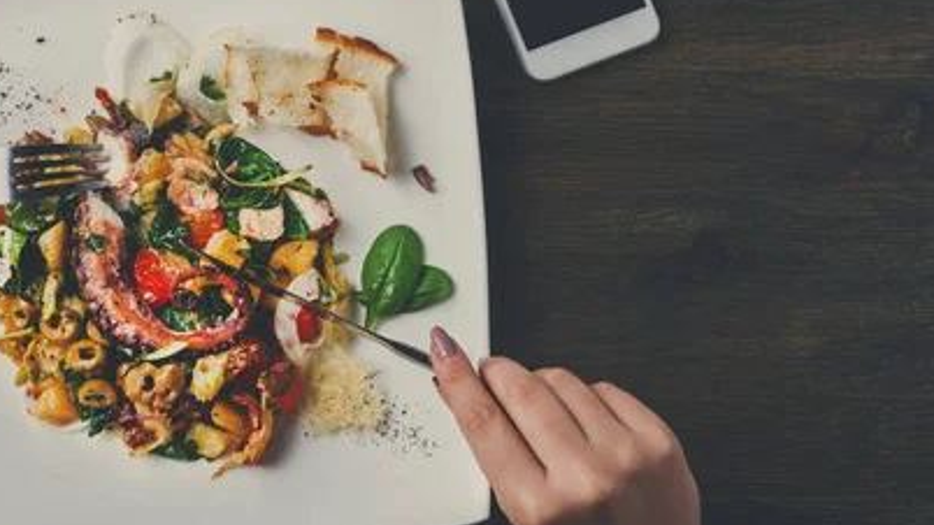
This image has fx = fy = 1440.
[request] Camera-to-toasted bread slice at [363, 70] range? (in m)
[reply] around 0.654 m
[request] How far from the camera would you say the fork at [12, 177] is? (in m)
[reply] around 0.631 m
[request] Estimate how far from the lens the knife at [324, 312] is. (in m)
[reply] around 0.638 m
